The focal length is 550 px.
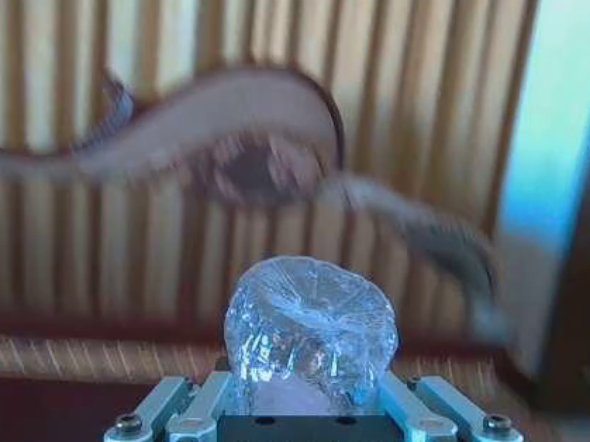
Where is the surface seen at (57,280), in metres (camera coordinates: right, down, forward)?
(-1.089, 0.274, 2.455)

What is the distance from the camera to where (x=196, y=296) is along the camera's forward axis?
247.6 cm

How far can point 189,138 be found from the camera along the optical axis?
1.809m

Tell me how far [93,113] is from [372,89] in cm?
122.5

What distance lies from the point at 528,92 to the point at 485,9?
603 millimetres

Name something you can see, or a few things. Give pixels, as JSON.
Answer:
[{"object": "bottle", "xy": [309, 328]}]

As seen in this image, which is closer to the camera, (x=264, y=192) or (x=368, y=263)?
(x=264, y=192)

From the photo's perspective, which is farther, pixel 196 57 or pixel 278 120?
pixel 196 57

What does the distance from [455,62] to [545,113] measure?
65.2 centimetres

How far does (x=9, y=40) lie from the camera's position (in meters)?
2.218

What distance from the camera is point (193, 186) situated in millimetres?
1627

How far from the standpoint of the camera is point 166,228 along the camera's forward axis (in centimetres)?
245.8

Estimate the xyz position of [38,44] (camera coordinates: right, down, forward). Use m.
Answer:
(-1.054, -0.728, 2.230)

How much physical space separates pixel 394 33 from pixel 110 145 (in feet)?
4.490

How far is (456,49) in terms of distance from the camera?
255.1 cm

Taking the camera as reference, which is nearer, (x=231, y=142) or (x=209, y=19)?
(x=231, y=142)

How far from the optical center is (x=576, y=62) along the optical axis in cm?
187.6

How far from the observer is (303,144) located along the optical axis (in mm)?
1705
